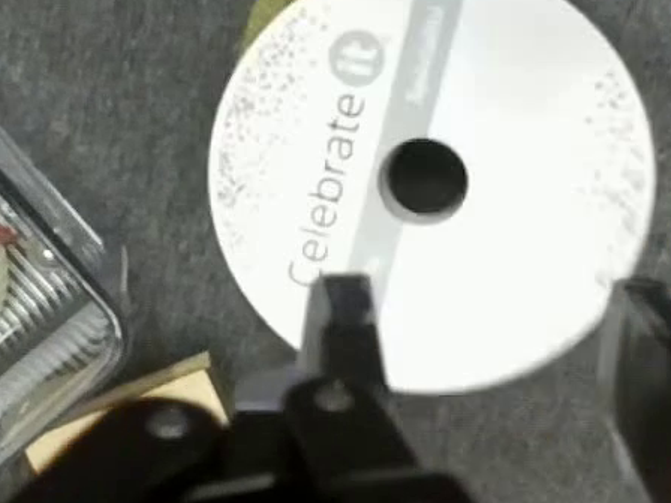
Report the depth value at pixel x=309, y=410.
It's 0.12 m away.
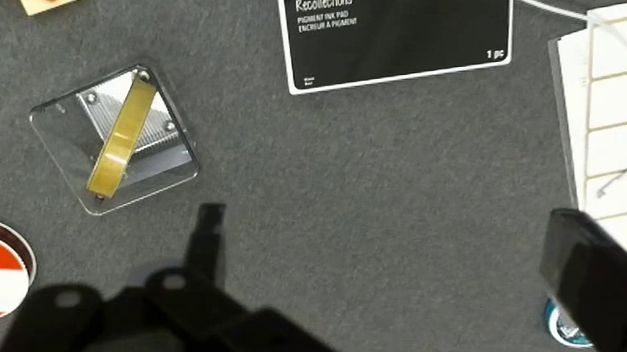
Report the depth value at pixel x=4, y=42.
It's 0.48 m away.
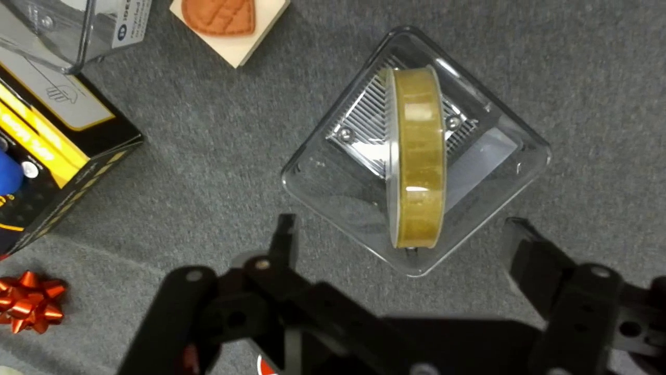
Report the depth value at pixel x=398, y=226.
It's 0.18 m away.
